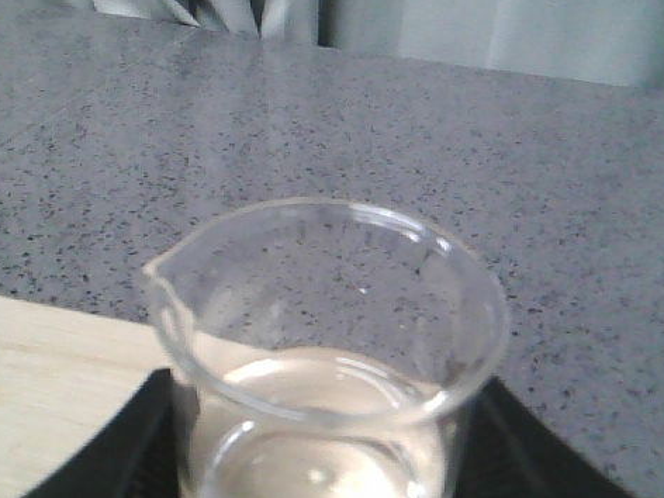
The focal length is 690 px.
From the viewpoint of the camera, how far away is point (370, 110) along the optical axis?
36.7cm

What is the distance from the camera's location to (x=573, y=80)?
425mm

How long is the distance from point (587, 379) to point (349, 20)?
1.100ft

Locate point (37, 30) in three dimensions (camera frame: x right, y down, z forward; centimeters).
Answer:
(-19.0, -14.1, 44.2)

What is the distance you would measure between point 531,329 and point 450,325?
0.026m

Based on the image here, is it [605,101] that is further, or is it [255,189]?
[605,101]

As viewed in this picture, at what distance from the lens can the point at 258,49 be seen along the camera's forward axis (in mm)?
440

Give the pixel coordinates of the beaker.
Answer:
(327,387)

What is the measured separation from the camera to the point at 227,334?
4.35 inches

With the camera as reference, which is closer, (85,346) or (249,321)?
(249,321)

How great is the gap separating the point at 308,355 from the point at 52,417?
68 millimetres

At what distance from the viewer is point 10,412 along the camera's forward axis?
0.499ft

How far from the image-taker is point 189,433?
109mm

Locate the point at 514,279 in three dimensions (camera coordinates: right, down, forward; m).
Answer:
(0.063, 0.010, 0.241)

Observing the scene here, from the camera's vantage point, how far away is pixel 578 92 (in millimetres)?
409

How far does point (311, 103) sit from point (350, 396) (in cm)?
27.0

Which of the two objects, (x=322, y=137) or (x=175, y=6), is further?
(x=175, y=6)

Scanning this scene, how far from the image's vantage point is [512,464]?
0.086 metres
